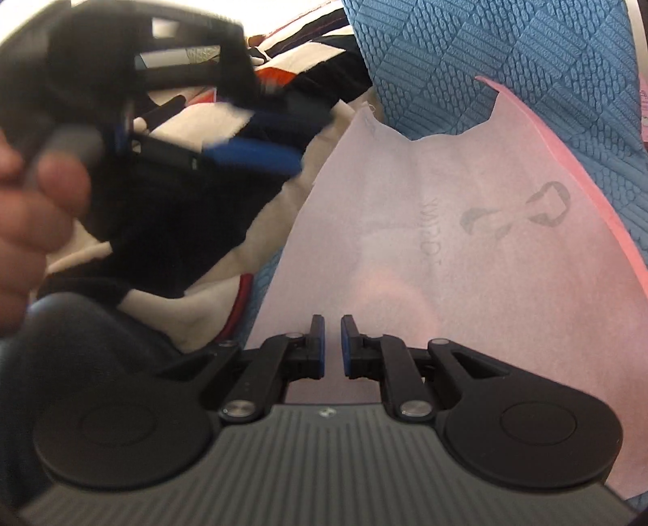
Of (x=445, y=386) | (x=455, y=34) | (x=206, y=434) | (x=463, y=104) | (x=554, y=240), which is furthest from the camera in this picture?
(x=463, y=104)

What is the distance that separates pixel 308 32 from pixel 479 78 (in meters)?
0.726

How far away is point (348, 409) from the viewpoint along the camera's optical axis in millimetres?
55

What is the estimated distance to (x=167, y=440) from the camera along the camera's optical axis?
0.133ft

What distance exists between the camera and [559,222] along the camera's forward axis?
15.9cm

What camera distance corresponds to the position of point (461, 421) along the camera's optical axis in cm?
4.8

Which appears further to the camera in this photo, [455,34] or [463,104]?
[463,104]

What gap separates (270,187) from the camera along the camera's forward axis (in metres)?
0.304

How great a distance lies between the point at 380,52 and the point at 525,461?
416 mm

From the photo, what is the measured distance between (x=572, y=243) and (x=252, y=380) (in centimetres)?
19.6

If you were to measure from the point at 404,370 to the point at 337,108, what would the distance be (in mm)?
351

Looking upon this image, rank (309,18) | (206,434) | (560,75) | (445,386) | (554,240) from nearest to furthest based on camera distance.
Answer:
(206,434) < (445,386) < (554,240) < (560,75) < (309,18)

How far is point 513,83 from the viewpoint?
10.23 inches

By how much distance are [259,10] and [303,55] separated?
1169mm

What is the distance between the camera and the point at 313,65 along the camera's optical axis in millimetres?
353

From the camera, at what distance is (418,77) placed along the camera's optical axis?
328 mm

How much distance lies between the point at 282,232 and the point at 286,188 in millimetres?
49

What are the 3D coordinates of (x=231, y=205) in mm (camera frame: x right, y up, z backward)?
(-92, 39, -273)

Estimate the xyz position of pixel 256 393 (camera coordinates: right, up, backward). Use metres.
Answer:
(-0.016, -0.033, -0.060)

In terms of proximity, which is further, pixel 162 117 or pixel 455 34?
pixel 162 117

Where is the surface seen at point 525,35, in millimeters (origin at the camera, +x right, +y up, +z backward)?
(211, 228, -210)

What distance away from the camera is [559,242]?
15.3 cm
